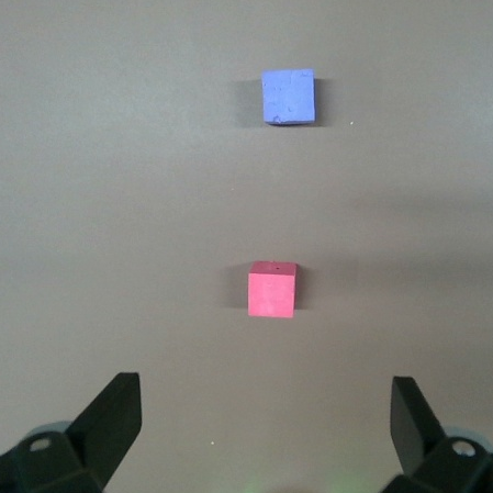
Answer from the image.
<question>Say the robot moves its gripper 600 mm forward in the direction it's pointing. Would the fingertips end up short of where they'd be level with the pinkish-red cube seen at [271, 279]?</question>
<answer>No.</answer>
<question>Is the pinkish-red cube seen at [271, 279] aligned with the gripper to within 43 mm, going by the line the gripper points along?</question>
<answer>Yes.</answer>
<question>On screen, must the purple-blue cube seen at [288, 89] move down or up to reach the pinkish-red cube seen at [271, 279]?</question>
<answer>Down.</answer>
